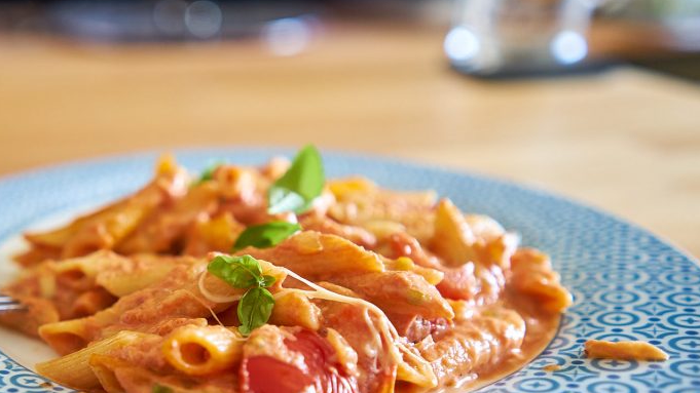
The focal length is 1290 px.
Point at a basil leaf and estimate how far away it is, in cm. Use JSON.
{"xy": [298, 183], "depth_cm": 42.5}
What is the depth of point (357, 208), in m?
0.443
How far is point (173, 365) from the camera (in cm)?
35.3
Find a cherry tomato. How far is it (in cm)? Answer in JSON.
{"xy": [294, 384], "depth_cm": 34.3}
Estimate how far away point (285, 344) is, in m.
0.352
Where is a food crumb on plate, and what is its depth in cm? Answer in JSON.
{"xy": [623, 351], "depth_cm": 36.2}
